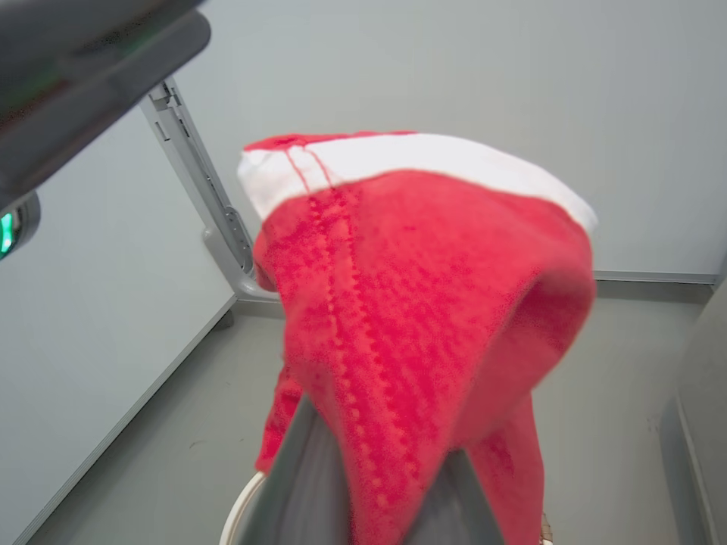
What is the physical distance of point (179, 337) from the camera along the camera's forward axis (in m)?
0.726

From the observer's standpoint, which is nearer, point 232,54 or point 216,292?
point 232,54

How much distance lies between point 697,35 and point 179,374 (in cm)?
103.5

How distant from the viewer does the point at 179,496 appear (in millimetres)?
585

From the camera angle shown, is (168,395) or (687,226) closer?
(687,226)

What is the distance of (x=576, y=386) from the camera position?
0.580 metres

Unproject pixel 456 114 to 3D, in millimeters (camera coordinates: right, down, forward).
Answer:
(145, -247, 584)

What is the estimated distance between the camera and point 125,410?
0.630m

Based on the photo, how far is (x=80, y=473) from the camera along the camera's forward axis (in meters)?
0.565

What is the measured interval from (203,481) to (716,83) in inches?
36.38

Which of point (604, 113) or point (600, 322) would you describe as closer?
point (604, 113)

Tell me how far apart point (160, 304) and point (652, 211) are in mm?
845

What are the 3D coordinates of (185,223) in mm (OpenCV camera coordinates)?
(-349, -96, 725)

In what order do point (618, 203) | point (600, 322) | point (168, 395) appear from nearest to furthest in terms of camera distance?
point (618, 203)
point (600, 322)
point (168, 395)

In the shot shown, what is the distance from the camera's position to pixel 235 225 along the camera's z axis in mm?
901

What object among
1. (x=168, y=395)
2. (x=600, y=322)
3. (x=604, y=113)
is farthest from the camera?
(x=168, y=395)

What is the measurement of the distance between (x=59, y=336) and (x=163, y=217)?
258 millimetres

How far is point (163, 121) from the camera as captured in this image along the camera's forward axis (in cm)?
67.5

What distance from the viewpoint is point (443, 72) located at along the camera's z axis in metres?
0.552

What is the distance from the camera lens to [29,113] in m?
0.067

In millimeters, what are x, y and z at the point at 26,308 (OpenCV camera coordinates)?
(-466, 50, 494)

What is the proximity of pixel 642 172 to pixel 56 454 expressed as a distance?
3.171 feet

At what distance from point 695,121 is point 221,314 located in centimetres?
88.0
